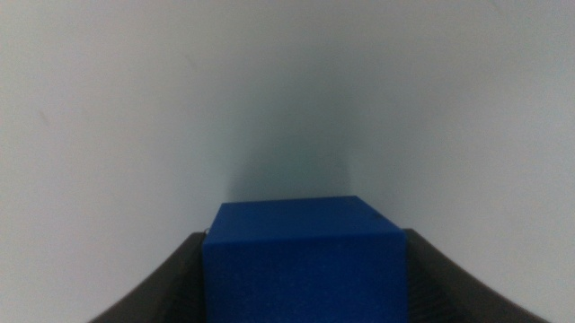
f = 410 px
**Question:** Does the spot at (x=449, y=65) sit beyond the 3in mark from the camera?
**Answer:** yes

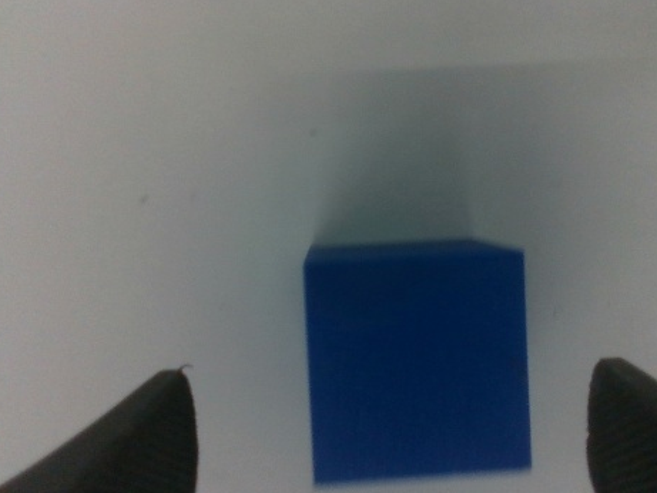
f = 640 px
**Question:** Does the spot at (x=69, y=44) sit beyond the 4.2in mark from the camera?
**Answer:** yes

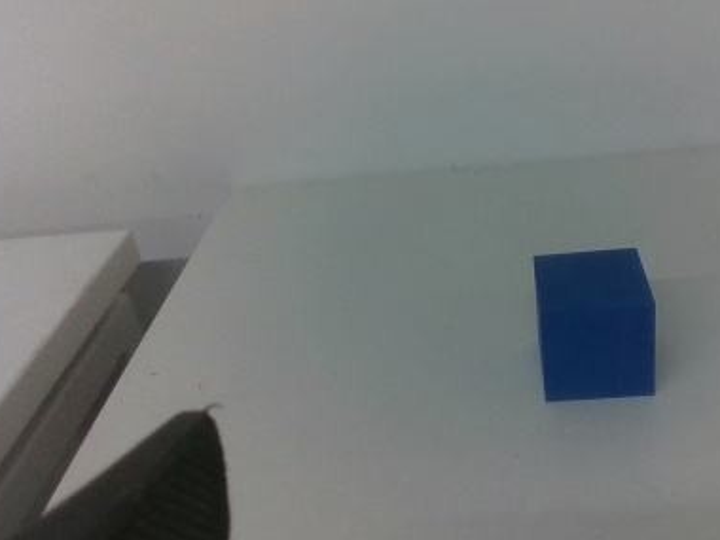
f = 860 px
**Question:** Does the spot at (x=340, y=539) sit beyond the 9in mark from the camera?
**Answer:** yes

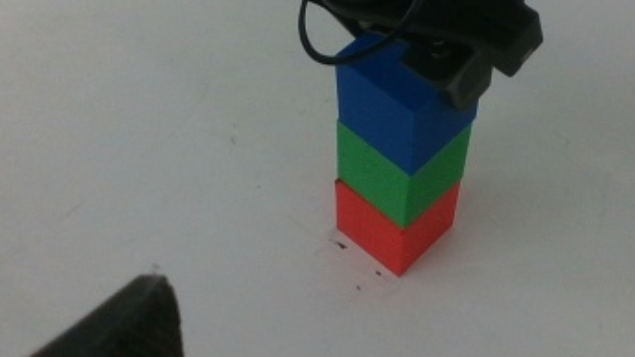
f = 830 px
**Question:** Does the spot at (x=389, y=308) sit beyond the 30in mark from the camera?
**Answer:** no

